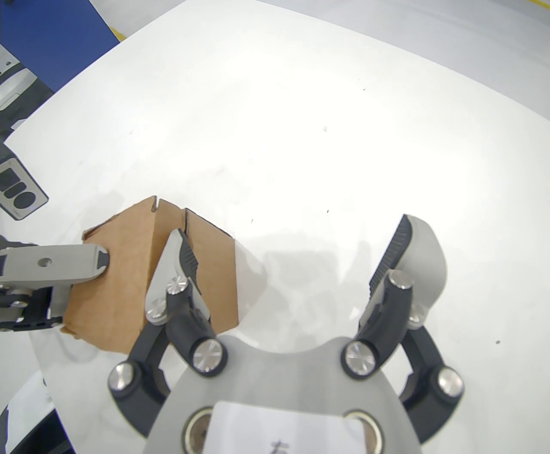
Judge whether the point at <142, 368> lies more than 2 inches away from the camera. Answer yes or no. -> Yes.
How far is the point at <508, 157> from me, looking through this camera, in inches? -> 8.1
Camera distance of the point at <369, 337>, in inches? -> 2.4
Tell me how far into the scene the point at <117, 326> sits, measured from the camera. [inches] -> 4.3
